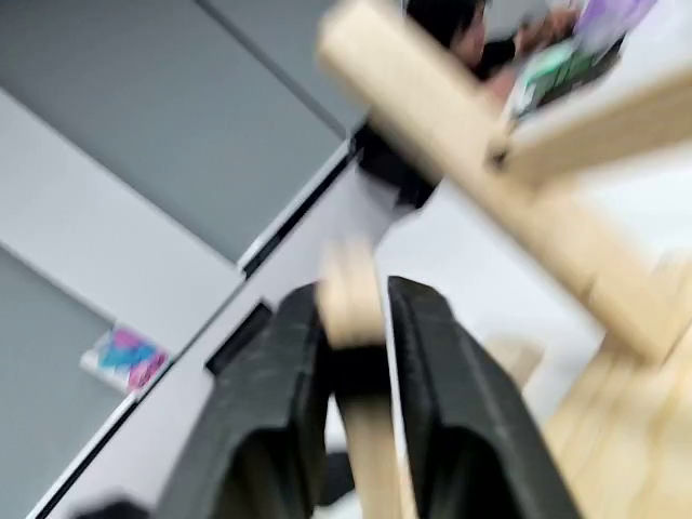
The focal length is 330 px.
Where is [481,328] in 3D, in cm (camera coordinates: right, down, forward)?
(12.0, 4.6, 29.7)

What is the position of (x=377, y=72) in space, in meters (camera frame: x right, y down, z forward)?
(0.012, -0.088, 0.141)

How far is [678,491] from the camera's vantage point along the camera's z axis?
111 millimetres

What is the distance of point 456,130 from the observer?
14.3 centimetres

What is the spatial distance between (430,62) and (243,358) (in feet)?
0.476

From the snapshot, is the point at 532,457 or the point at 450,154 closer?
the point at 532,457

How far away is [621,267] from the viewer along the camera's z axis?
0.144m

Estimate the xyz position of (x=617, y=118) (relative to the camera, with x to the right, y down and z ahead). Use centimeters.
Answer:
(8.0, -4.7, 9.7)

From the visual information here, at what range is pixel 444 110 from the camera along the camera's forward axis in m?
0.143

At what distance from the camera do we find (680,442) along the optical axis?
12.0 cm

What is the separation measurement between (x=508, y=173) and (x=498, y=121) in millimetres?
24

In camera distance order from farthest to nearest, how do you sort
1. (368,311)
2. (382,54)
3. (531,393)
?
1. (531,393)
2. (382,54)
3. (368,311)

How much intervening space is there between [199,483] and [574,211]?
16.5 centimetres

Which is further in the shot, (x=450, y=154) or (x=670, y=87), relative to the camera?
(x=450, y=154)

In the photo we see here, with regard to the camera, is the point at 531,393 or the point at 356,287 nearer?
the point at 356,287

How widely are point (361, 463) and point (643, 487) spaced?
0.114 meters

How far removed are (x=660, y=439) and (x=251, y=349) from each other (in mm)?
161

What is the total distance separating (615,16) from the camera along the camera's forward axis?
52.9 centimetres

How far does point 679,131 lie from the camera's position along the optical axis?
8.7cm

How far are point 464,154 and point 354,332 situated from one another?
108 millimetres

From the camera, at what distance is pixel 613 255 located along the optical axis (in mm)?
144

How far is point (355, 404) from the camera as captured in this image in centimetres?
8.1

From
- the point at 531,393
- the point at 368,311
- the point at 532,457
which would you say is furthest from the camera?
the point at 531,393
